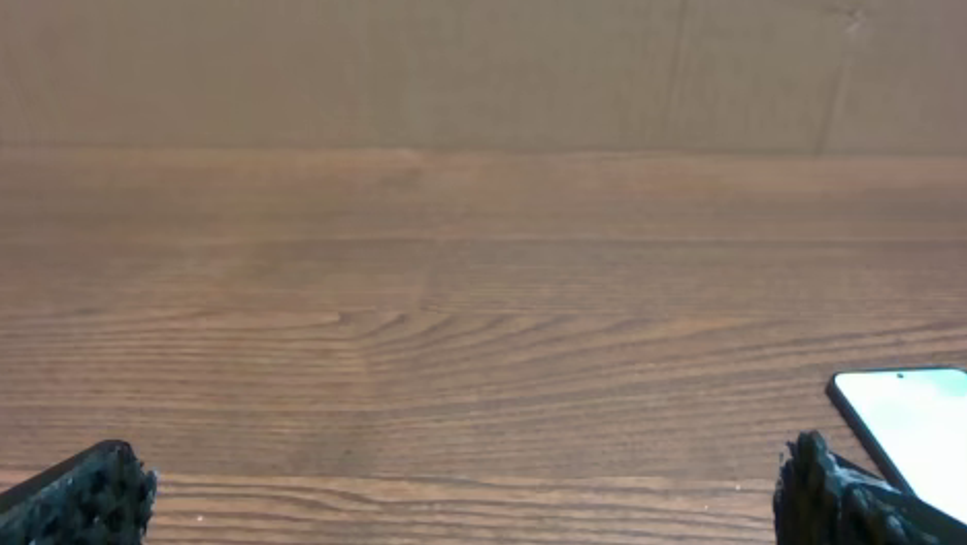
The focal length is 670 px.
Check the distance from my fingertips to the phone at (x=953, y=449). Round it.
0.31 metres, roughly.
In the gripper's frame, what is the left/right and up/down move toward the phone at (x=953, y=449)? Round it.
It's 0.22 metres to the right and 0.15 metres down.
